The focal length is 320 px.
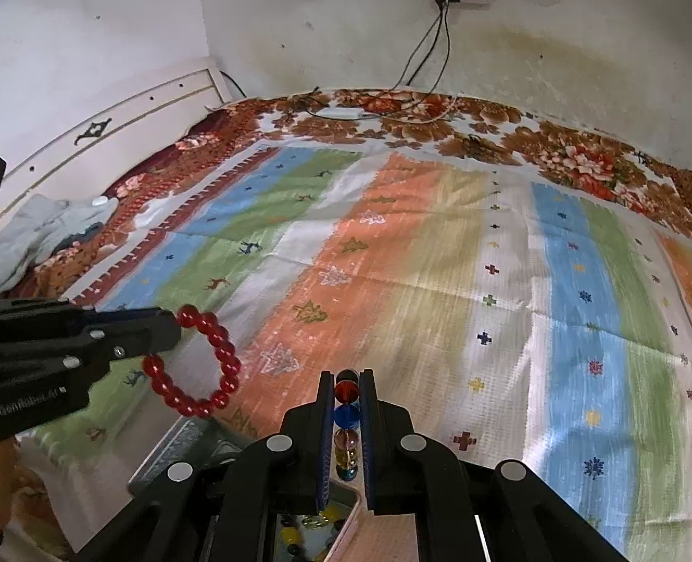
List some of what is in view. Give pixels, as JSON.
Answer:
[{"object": "pink-edged tray", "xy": [337, 544]}, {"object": "multicoloured glass-bead bracelet", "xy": [346, 419]}]

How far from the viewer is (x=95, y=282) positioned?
43.1cm

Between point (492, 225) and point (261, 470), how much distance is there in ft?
1.61

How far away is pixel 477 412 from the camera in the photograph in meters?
0.25

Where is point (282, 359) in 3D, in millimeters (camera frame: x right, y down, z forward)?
(-65, 79, 313)

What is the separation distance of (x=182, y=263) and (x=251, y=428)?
29.7 centimetres

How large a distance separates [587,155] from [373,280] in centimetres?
76.4

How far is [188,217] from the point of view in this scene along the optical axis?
55.4cm

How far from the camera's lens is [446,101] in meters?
0.85

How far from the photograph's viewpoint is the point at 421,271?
1.296ft

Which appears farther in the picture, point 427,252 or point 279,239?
point 279,239

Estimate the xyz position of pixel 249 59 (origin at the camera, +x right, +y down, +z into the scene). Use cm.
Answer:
(-38.1, -88.8, 100.9)

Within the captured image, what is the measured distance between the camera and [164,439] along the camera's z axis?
0.18m

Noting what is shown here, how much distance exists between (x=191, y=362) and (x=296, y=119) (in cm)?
84.9

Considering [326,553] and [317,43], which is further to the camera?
[317,43]

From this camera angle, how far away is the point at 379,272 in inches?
15.74

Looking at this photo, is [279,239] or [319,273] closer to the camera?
[319,273]

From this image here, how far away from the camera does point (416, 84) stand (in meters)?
0.89
